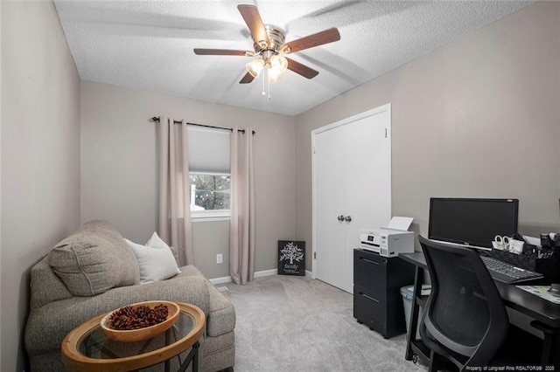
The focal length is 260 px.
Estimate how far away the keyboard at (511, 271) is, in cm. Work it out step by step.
Edges: (480, 256), (542, 277)
Real size ~ 36.7 cm
Apparent size = sqrt((542 - 480)**2 + (277 - 256)**2) = 65 px
Depth = focal length * real size / apparent size = 260 * 36.7 / 65 = 146.8 cm
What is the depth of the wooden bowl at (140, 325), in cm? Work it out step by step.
Edges: (101, 328), (180, 310)
Real size ~ 32.7 cm
Apparent size = sqrt((180 - 101)**2 + (328 - 310)**2) = 81 px
Depth = focal length * real size / apparent size = 260 * 32.7 / 81 = 105.0 cm
